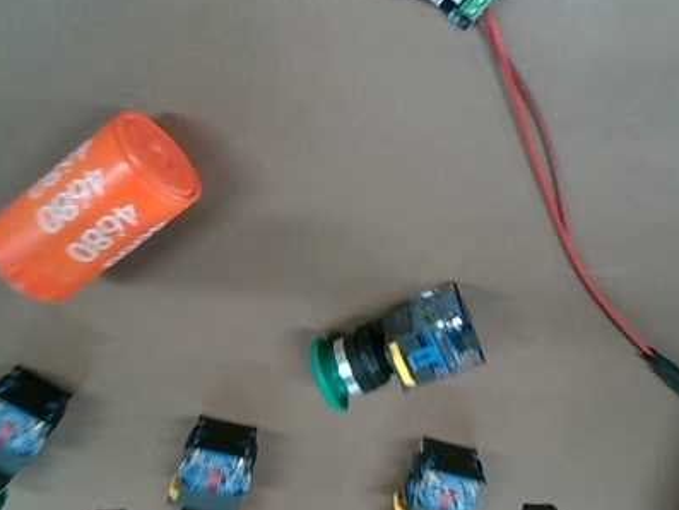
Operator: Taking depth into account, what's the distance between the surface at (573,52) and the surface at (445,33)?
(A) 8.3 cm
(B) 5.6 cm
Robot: (B) 5.6 cm
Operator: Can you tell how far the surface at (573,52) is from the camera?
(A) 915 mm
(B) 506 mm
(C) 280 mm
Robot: (C) 280 mm
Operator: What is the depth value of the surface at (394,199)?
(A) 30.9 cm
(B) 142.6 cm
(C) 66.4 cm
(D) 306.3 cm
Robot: (A) 30.9 cm
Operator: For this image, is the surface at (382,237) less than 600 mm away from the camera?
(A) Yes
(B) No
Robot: (A) Yes
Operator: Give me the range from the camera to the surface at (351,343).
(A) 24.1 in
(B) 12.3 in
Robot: (B) 12.3 in
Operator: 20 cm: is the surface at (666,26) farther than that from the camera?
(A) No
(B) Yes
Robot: (B) Yes
